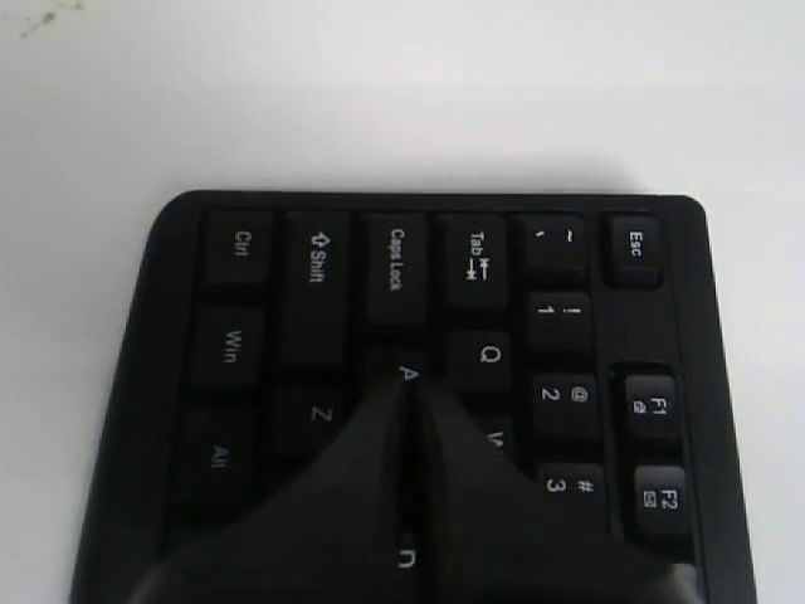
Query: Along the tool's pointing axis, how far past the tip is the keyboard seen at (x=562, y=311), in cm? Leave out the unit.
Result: 3.2
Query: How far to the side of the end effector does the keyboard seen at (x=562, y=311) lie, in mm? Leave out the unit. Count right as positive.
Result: 36
